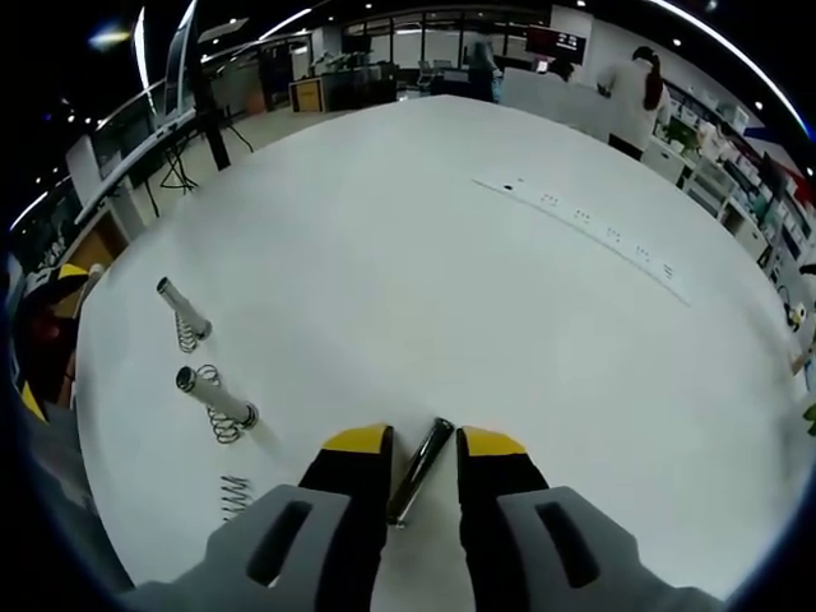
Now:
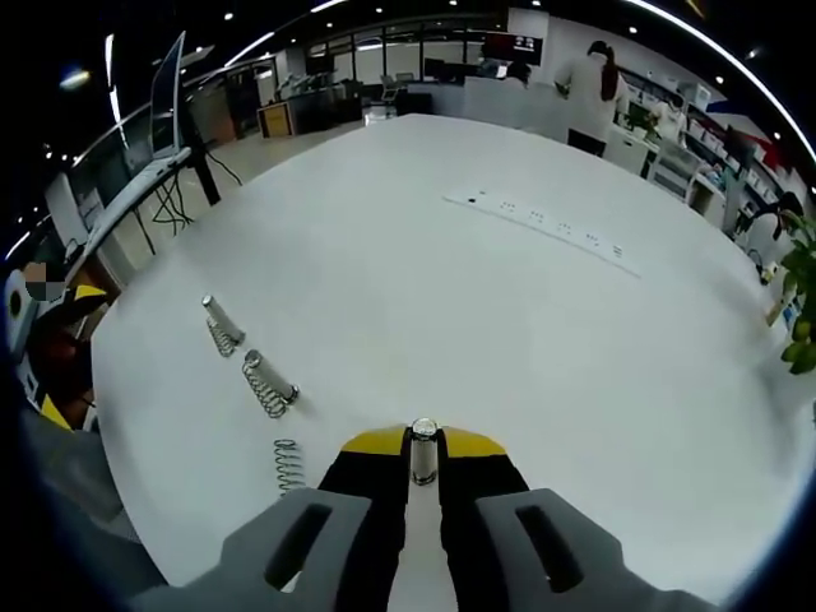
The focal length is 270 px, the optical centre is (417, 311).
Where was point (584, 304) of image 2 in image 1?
[631, 334]
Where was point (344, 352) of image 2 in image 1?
[319, 368]
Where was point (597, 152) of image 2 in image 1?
[632, 160]
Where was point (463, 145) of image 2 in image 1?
[499, 130]
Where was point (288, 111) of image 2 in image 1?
[321, 87]
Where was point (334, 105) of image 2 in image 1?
[368, 85]
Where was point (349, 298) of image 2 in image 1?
[337, 295]
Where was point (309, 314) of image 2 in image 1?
[285, 309]
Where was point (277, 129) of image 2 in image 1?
[308, 104]
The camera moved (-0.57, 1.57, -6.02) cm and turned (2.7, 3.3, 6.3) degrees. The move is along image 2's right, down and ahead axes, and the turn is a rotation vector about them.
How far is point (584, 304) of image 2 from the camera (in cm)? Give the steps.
In image 1: (631, 334)
Lens distortion: too large to triangulate
Depth: about 23.5 cm
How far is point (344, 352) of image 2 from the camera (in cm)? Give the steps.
In image 1: (319, 368)
Lens distortion: small
With the camera's turn undone = (319, 368) rotated by (-2.7, -3.3, -6.3) degrees = (308, 395)
Parallax in y = 395 - 352 = 43 px
Pixels from centre = 395 - 311 = 84 px
Depth = (focal length * move down - pixels from centre * move ahead) / parallax = (270 * 1.57 - 84 * (-6.02)) / 43 = (423.9 - (-505.68)) / 43 = 929.58 / 43 = 21.6 cm
